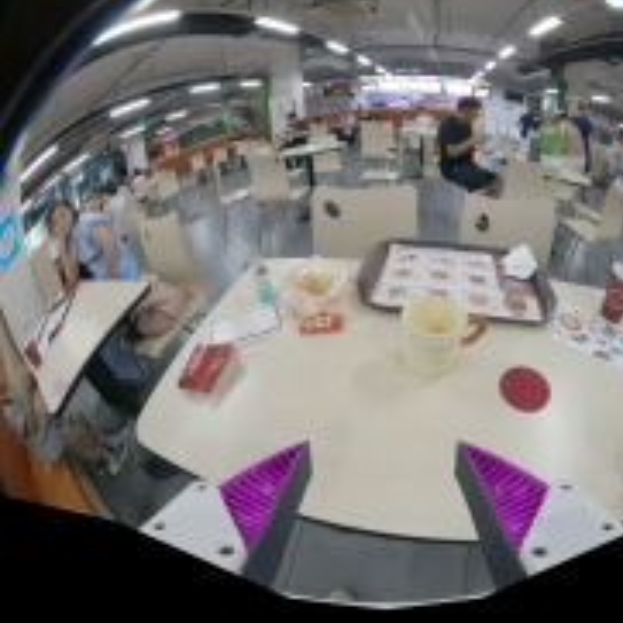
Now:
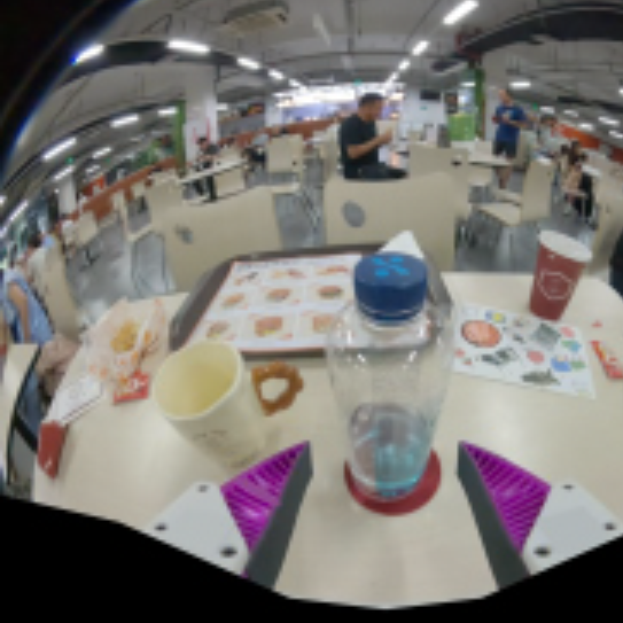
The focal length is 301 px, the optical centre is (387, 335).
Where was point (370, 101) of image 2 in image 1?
[466, 106]
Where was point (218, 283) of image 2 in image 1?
[384, 257]
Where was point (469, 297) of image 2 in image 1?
[565, 298]
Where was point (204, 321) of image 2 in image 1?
[382, 284]
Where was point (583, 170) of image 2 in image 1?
out of view
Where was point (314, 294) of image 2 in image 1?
[467, 279]
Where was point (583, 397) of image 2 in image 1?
out of view
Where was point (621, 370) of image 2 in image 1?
out of view
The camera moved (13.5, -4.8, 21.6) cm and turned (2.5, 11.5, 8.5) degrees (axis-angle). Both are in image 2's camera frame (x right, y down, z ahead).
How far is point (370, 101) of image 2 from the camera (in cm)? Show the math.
Match in image 1: (466, 106)
Lens distortion: too large to triangulate
Estimated depth ~ 174.8 cm
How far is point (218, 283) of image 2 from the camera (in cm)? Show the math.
Match in image 1: (384, 257)
Lens distortion: too large to triangulate
Estimated depth ~ 48.6 cm
